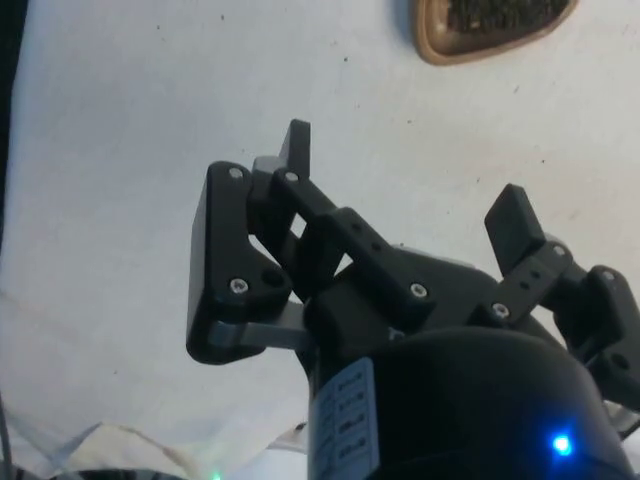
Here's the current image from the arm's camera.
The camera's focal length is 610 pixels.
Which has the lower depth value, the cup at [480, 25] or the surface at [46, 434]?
The cup at [480, 25].
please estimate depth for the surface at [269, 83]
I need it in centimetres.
39.7 cm.
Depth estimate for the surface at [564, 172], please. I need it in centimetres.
45.3 cm.
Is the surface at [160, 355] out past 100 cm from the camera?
Nope.
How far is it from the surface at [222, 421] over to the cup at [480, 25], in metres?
0.507 m.
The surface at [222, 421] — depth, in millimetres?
690 mm.
